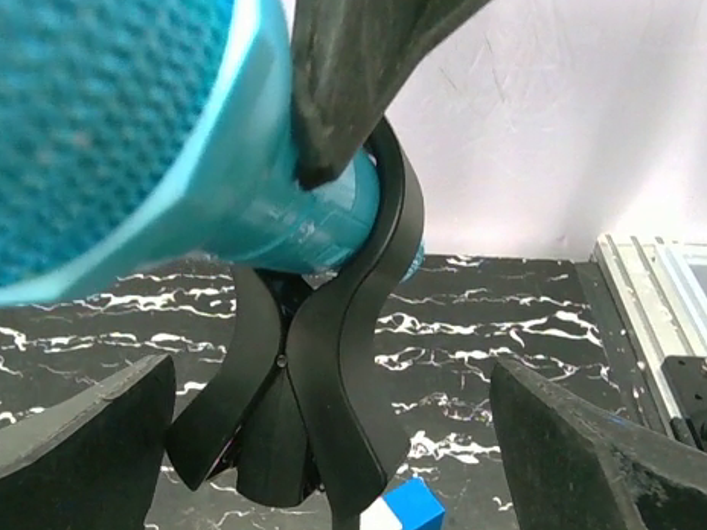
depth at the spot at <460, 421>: 50.0 cm
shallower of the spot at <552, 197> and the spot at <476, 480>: The spot at <476, 480>
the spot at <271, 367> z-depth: 13.1 cm
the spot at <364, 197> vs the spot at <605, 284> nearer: The spot at <364, 197>
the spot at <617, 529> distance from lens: 8.2 cm
